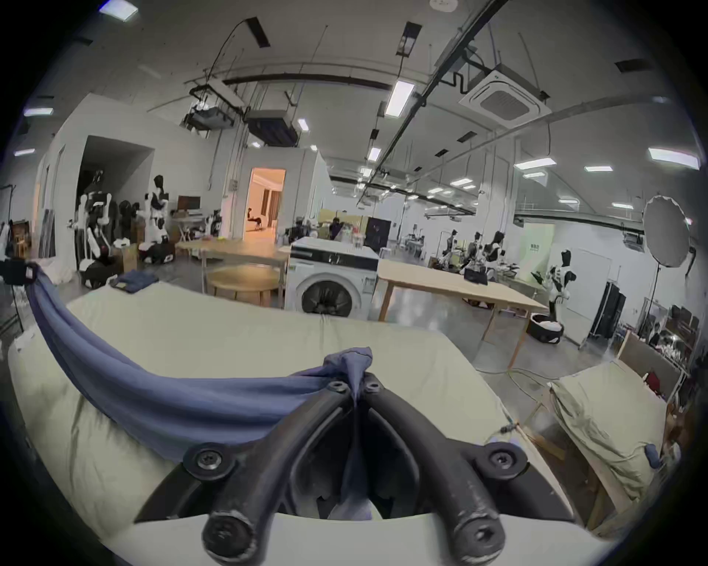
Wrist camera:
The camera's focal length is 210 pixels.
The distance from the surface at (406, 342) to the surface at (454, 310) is 2.82 metres.
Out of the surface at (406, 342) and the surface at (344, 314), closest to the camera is the surface at (406, 342).
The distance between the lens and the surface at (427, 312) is 3.04 metres.
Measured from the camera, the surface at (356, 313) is 1.44 metres away.
